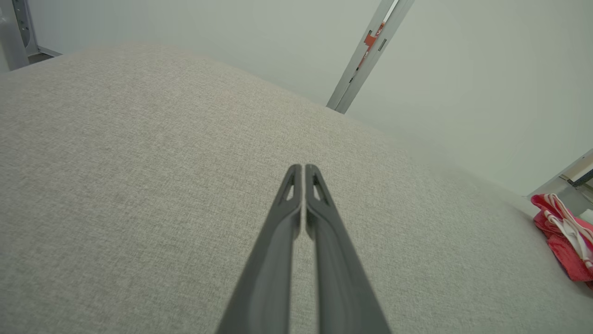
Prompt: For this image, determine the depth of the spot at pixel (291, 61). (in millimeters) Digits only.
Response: 704

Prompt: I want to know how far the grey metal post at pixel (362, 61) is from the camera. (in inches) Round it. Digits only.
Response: 27

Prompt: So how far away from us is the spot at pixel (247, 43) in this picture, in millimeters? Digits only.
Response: 682

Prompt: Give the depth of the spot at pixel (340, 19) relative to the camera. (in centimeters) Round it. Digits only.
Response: 63

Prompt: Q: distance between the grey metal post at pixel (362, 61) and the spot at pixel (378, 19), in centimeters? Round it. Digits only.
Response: 12

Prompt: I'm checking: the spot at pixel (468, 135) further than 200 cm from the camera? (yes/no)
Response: No

